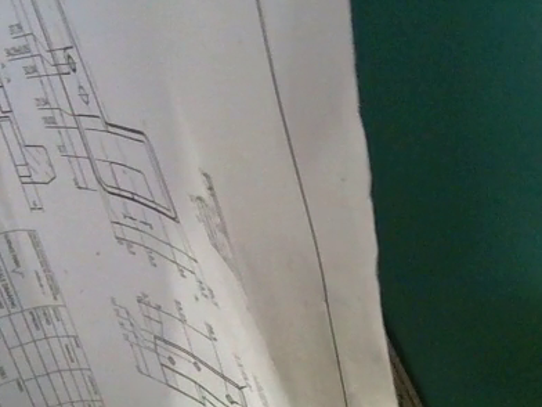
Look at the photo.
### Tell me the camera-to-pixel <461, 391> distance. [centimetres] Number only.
9.6

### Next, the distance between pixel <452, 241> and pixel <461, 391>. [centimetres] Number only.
3.1

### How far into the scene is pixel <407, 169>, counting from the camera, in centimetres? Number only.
8.6

